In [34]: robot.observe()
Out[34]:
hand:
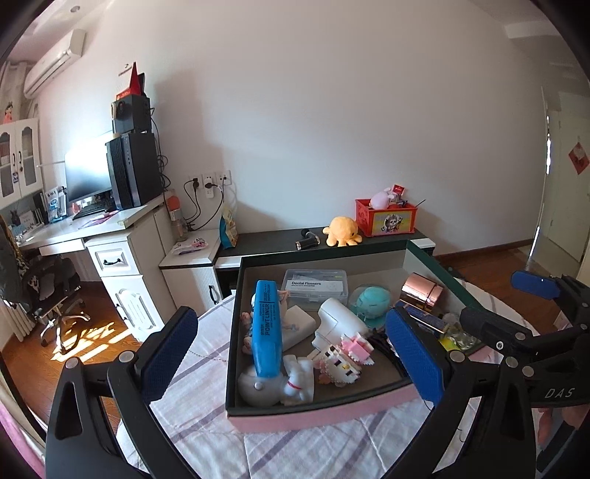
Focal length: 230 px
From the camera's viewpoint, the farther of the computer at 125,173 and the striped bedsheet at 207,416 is the computer.
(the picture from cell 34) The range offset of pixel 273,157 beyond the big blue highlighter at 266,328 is 1021 millimeters.
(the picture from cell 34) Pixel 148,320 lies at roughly 960 millimeters from the camera.
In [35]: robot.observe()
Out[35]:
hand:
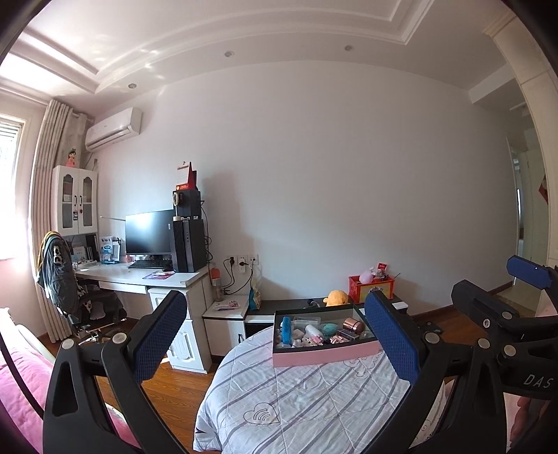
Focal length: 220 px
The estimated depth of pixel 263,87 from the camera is 1655 millimeters.
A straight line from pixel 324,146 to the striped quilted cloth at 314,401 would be 1709 millimeters long.
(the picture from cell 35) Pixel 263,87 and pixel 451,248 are 2374 millimeters apart.
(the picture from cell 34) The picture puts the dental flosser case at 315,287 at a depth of 293 millimeters.
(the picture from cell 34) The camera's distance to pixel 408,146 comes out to 1218 millimeters.
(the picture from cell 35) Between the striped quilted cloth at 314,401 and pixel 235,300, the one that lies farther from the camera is pixel 235,300.
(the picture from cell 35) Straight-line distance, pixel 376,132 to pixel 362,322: 1671 millimeters.
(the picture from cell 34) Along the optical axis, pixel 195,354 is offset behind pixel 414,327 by 149 millimeters.
